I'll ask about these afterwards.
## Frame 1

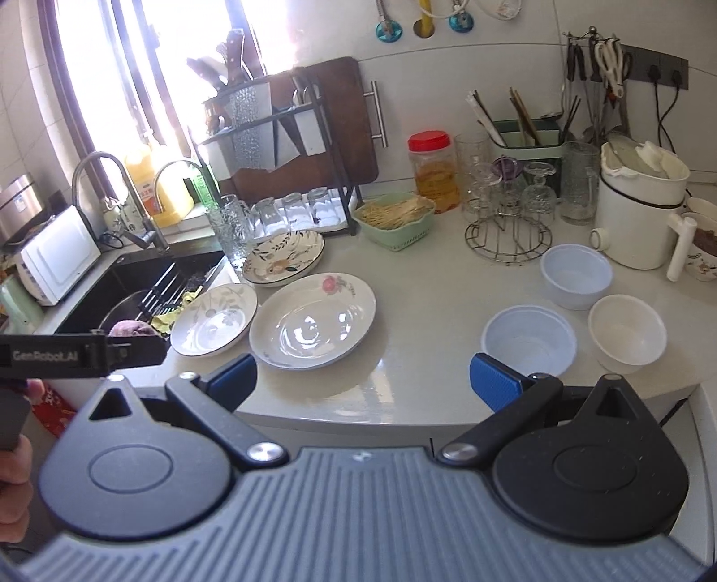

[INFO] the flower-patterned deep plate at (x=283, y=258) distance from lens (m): 0.69
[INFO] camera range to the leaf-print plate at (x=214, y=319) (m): 0.58
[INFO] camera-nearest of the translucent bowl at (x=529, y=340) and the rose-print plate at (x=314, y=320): translucent bowl
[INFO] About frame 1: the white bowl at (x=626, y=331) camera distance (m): 0.34
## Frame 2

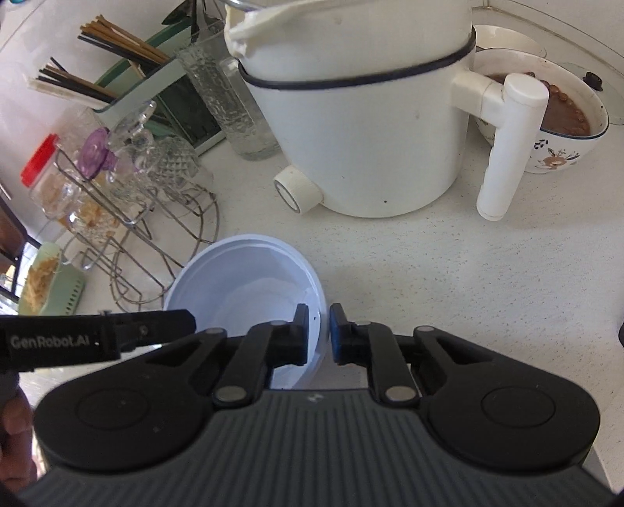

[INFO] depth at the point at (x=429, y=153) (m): 0.17
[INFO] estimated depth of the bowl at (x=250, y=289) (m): 0.19
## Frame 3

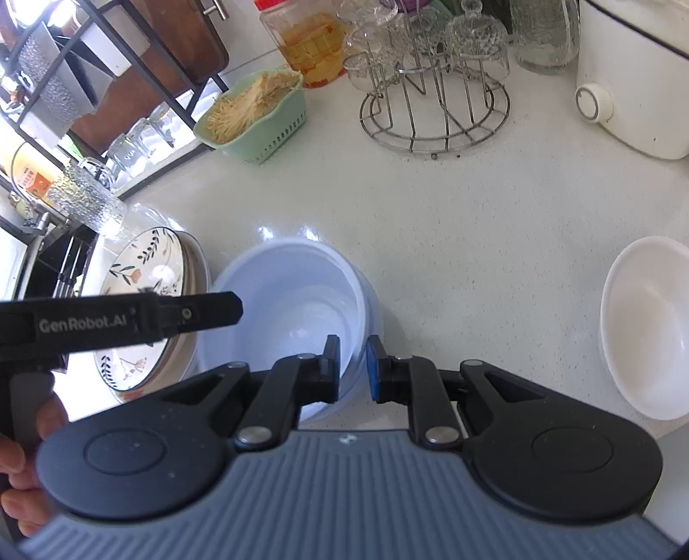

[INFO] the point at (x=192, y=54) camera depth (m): 0.36
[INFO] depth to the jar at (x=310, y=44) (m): 0.36
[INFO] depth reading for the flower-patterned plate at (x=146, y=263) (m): 0.32
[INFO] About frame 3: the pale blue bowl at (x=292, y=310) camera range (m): 0.19
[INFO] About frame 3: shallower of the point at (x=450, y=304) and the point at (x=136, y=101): point at (x=450, y=304)
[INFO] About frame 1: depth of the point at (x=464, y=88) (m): 0.61
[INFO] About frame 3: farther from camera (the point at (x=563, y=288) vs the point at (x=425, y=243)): point at (x=425, y=243)
